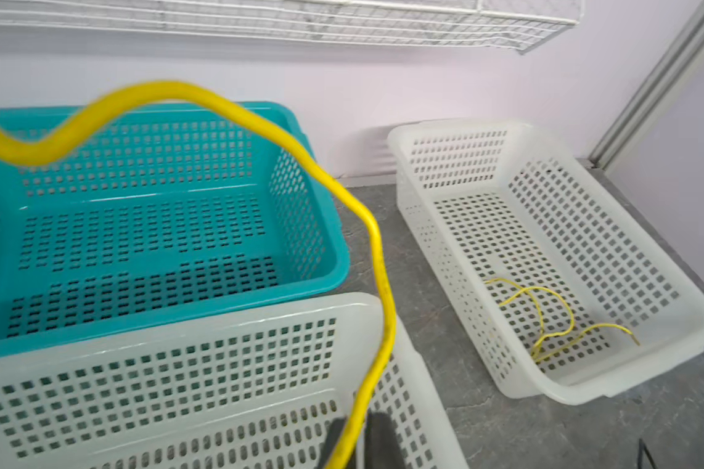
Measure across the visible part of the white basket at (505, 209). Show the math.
Real size ≈ 35.5 cm
Edge pixels: (481, 121), (627, 388)
Size in the image = √((627 − 481)² + (388 − 121)²) = 304 px
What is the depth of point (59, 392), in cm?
29.5
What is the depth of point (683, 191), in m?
0.697
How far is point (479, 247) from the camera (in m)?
0.570
